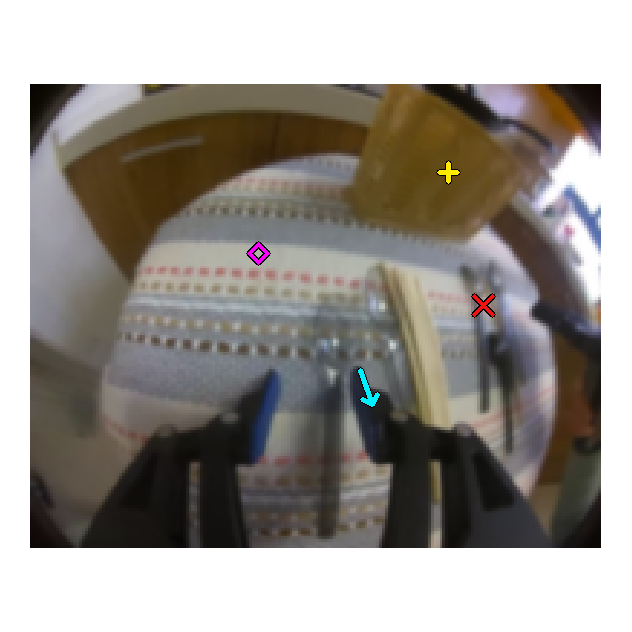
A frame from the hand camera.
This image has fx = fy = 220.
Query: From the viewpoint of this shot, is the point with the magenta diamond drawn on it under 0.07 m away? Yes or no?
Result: No.
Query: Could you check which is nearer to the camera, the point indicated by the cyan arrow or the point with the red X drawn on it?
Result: The point indicated by the cyan arrow.
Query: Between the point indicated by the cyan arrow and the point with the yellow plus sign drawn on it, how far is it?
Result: 0.199 m.
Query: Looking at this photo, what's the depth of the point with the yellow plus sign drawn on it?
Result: 0.136 m.
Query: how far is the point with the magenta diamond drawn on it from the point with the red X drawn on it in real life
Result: 0.246 m.
